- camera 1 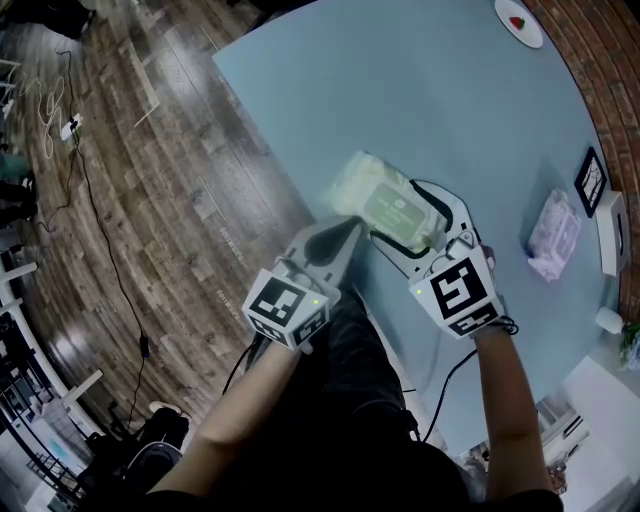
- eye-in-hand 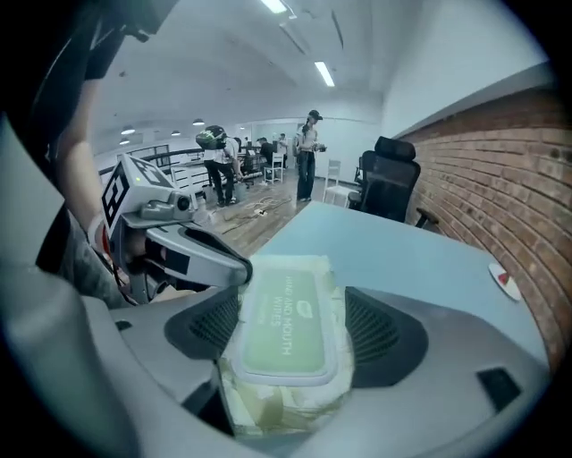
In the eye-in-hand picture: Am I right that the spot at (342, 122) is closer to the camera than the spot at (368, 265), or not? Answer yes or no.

No.

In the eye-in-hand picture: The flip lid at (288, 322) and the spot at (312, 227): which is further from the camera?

spot at (312, 227)

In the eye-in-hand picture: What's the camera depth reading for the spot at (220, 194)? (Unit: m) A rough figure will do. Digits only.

2.3

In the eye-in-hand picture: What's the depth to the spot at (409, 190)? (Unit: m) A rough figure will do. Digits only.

0.9

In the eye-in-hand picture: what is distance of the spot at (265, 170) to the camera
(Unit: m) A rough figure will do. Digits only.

3.8

